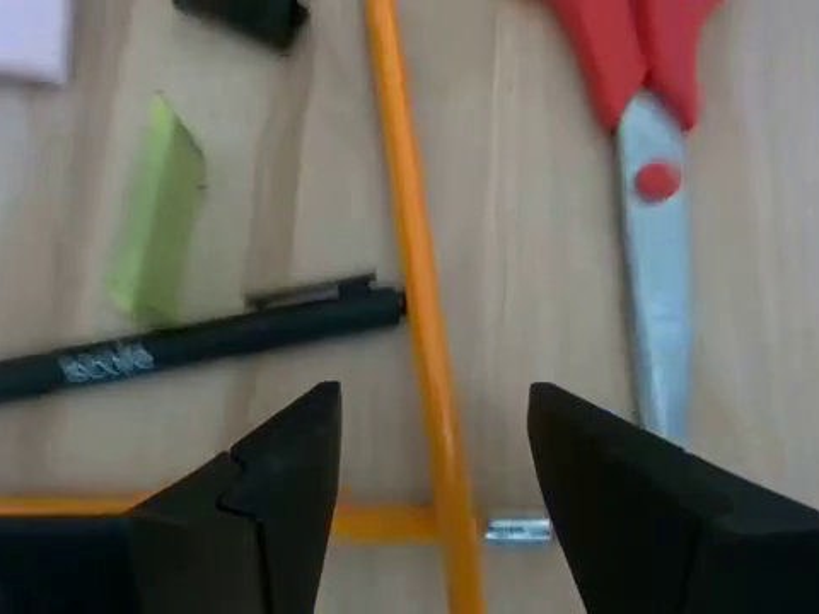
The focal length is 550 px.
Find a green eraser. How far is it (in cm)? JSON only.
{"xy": [157, 203], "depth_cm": 11.5}
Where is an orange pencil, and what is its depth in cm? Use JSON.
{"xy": [410, 292], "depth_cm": 12.8}
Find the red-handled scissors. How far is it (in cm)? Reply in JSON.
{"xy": [649, 154], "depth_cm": 13.5}
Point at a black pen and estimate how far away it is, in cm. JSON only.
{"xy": [125, 362], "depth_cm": 11.9}
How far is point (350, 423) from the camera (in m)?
0.127
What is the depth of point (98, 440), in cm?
12.4
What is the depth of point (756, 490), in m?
0.064
